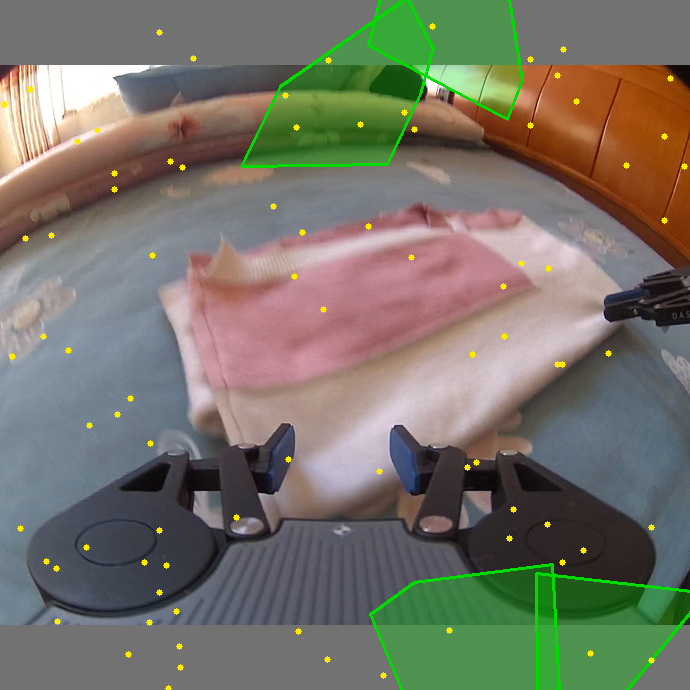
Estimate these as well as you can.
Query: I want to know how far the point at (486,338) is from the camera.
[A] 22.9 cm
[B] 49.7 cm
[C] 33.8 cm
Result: [A] 22.9 cm
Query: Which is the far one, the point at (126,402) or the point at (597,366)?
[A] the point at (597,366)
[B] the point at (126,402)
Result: [A] the point at (597,366)
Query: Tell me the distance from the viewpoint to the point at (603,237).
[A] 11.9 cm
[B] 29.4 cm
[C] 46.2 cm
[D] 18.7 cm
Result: [C] 46.2 cm
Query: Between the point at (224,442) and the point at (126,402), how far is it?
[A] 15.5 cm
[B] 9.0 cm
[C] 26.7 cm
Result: [B] 9.0 cm
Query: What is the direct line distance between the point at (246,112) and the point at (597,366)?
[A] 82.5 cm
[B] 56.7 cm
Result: [A] 82.5 cm
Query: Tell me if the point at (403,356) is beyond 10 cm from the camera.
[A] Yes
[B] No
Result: [A] Yes
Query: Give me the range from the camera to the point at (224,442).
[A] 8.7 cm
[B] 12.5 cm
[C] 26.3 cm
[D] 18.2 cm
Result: [D] 18.2 cm
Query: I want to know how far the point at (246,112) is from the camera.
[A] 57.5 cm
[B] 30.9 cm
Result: [A] 57.5 cm
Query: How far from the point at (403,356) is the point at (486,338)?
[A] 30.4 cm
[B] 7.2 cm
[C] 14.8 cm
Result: [B] 7.2 cm
